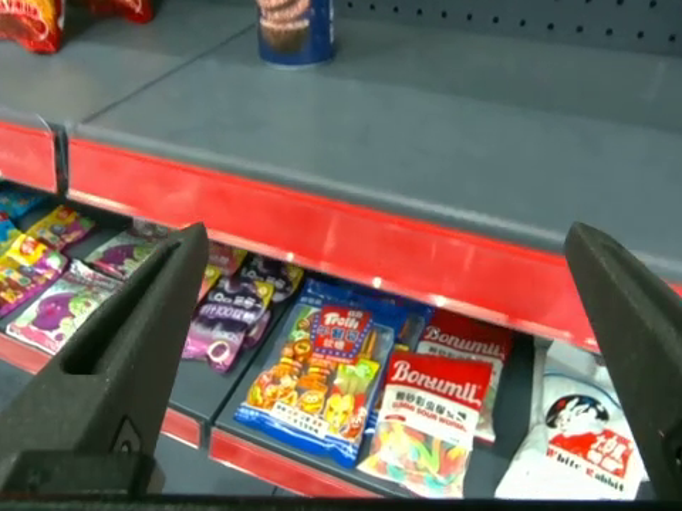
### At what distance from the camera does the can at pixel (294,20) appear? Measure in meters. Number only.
0.352

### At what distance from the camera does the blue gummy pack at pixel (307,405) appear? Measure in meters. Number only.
0.576

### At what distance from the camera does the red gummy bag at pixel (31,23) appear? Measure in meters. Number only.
0.411

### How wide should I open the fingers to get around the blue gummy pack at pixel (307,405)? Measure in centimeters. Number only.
14.9

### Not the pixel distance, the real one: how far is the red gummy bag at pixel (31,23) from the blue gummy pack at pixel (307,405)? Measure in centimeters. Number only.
48.0

